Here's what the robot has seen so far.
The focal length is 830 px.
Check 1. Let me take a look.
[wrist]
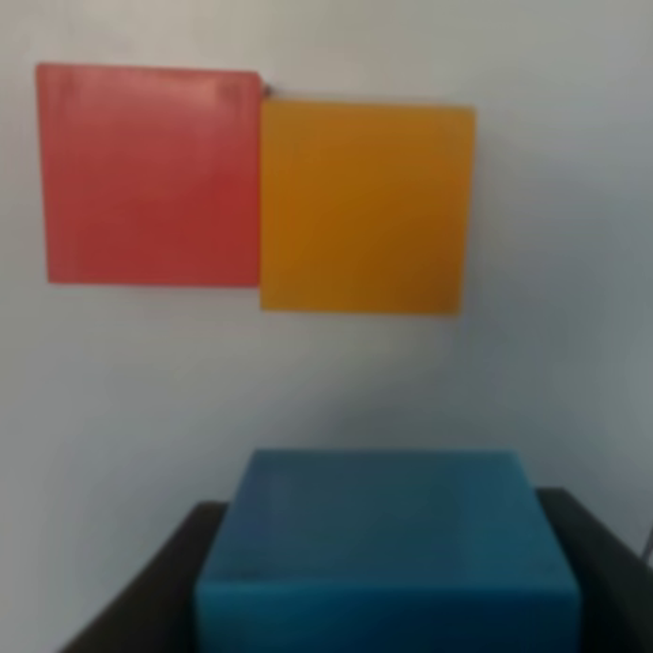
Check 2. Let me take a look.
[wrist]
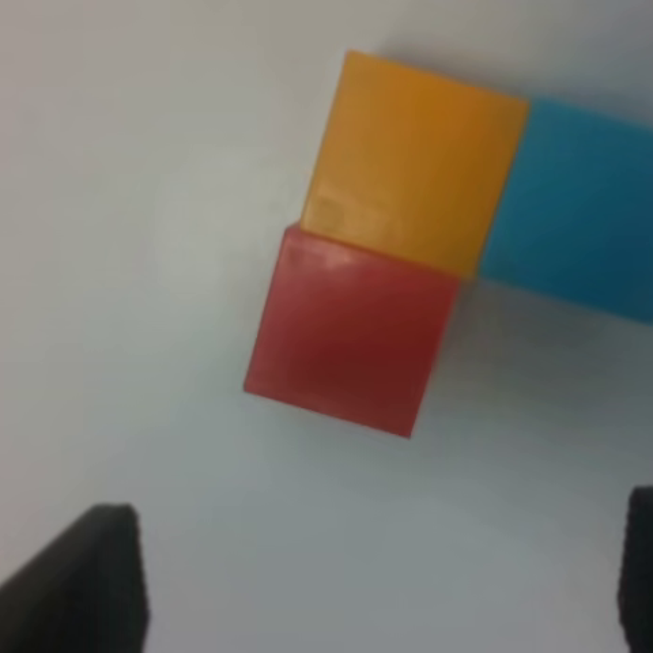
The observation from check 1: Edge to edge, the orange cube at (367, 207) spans 0.040 meters.
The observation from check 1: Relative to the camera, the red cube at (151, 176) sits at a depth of 0.155 meters.
